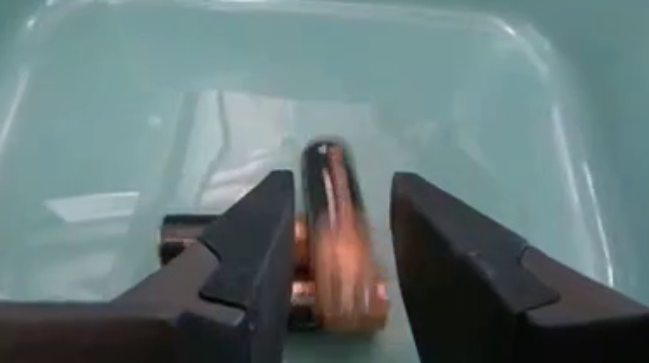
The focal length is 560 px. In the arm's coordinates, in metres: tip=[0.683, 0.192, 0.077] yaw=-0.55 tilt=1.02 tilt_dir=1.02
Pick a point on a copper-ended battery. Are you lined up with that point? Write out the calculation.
Copper-ended battery: at (329, 241)
Going straight down, the gripper lands at: (338, 240)
Error right in the image ≈ -0.002 m
Error up in the image ≈ 0.000 m
Image right, in the arm's axes = (cos(yaw), sin(yaw)) = (cos(-0.55), sin(-0.55)) = (0.853, -0.523)
Image up, in the arm's axes = (-sin(yaw), cos(yaw)) = (0.523, 0.853)
Move = error right × image right + error up × image up = -0.002 × (0.853, -0.523) + 0.000 × (0.523, 0.853) = (-0.002, 0.001) m
New position = tip + move = (0.683, 0.192) + (-0.002, 0.001) = (0.681, 0.193) m
Length of the move = √((-0.002)² + 0.001²) = 0.002 m
Lined up (within 0.02 m)? 0.002 < 0.02, so yes
